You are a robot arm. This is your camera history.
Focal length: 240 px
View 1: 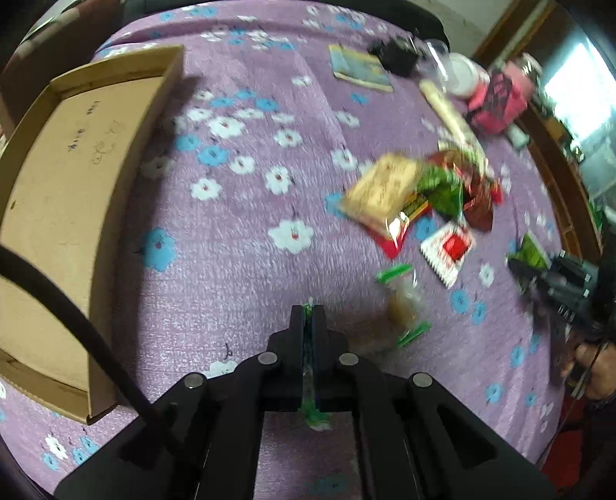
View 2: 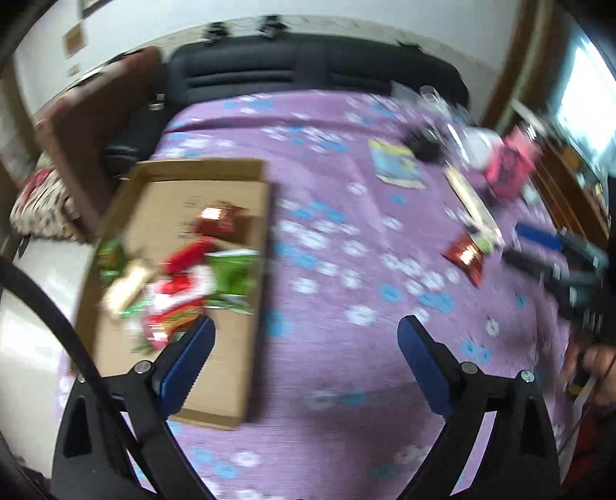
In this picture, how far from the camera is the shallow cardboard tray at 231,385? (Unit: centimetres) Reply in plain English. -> Depth: 18.4 cm.
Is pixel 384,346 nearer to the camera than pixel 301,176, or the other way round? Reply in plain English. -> Pixel 384,346 is nearer.
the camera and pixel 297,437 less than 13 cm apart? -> nope
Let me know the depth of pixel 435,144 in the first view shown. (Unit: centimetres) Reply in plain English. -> About 21.5 cm from the camera.
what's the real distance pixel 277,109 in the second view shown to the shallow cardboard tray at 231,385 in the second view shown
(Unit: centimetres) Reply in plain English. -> Best guess: 45.1 cm.
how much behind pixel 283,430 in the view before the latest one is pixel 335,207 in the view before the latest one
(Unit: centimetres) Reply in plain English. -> by 5.1 cm
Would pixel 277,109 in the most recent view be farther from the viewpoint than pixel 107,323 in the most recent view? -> yep
